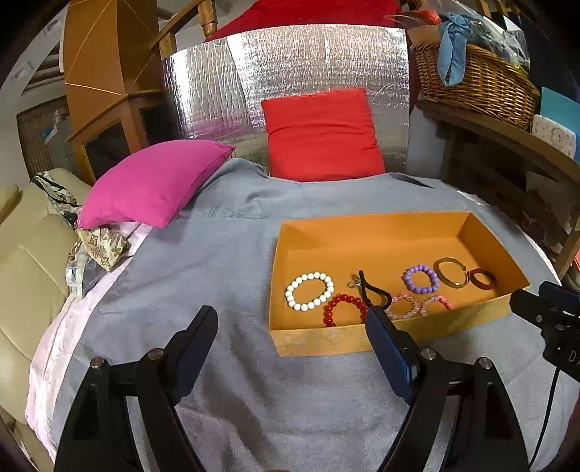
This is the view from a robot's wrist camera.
The spot at pixel (193,101) is how far from the camera? Use millimetres. Tell me briefly. -> About 714 millimetres from the camera.
How much depth separates the spot at pixel (452,322) from the spot at pixel (385,97)? Use millimetres. Tell me briefly. -> The spot at pixel (385,97) is farther by 493 millimetres.
Distance of the spot at pixel (427,94) from the lens? Use millimetres. Tell me briefly. -> Somewhere near 513 millimetres.
What's the depth of the spot at pixel (296,139) in this frame? Use millimetres. Tell me briefly. -> The camera is 706 millimetres from the spot at pixel (296,139).
Tell me the distance from the viewpoint to the spot at pixel (369,100). Use millimetres. Tell me briefly. -> It's about 714 millimetres away.
How far does the camera sit from the spot at pixel (262,177)? Use millimetres. Tell me briefly. -> About 613 millimetres from the camera.
